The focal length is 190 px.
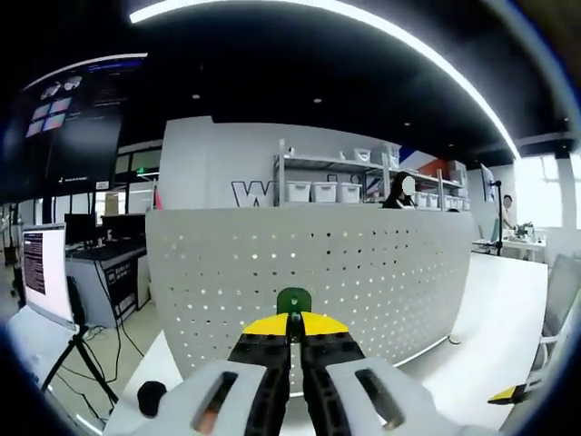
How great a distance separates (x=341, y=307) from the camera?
279 mm

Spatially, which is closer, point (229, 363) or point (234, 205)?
point (229, 363)

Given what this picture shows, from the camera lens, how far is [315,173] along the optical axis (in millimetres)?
2920

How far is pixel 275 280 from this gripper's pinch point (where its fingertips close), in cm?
13.9

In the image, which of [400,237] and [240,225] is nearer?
[240,225]

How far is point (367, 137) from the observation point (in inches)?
120.66

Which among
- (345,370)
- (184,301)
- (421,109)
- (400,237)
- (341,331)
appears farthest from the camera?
(421,109)

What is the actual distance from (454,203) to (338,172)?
2.50 meters

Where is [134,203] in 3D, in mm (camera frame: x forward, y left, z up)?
(2575, 2812, 373)

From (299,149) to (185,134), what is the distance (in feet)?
5.90

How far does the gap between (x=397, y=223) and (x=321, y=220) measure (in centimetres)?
13.9

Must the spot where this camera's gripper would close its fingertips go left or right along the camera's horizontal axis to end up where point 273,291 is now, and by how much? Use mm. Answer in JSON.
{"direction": "left", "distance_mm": 24}

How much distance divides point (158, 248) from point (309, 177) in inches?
110.55

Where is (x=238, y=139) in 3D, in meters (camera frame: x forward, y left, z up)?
(2.626, 0.810, 1.272)

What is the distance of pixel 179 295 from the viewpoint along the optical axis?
0.23 m

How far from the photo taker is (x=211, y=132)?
8.281 feet

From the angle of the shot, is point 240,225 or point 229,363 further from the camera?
point 240,225

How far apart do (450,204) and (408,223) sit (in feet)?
12.29

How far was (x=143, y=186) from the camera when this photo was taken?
261.5cm

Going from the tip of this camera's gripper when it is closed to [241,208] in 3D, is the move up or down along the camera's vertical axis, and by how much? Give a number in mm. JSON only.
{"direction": "up", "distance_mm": 71}

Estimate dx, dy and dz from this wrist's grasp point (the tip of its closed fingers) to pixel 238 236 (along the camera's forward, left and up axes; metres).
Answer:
(0.123, 0.069, 0.034)

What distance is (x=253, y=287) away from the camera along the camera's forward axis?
0.25 m

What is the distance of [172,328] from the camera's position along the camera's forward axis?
0.23 metres

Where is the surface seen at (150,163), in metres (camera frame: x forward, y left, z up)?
(2.662, 2.572, 1.103)

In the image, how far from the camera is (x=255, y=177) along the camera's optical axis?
8.845 ft

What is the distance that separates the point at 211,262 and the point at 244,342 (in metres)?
0.19

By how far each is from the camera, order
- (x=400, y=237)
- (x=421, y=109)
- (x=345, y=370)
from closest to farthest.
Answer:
(x=345, y=370), (x=400, y=237), (x=421, y=109)
